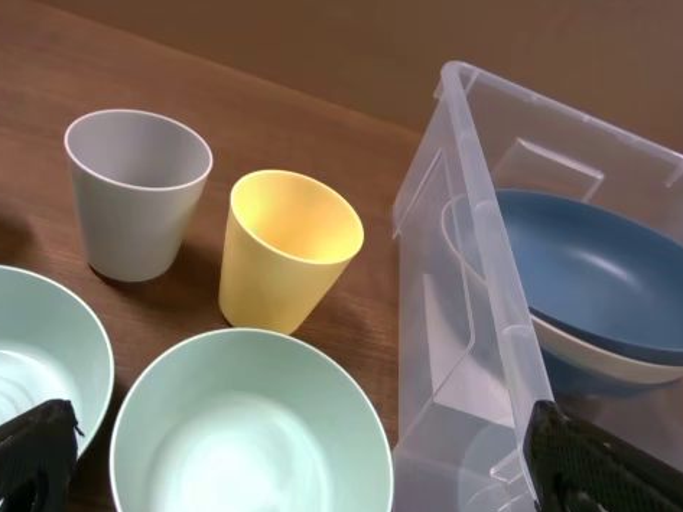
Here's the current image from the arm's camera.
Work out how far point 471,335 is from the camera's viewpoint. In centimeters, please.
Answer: 22.7 cm.
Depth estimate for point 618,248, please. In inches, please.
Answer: 16.4 in.
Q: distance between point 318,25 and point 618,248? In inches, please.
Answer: 15.3 in.
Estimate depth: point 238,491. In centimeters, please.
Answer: 21.9 cm.
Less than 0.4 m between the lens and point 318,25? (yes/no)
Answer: No.
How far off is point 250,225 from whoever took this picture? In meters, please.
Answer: 0.282 m.
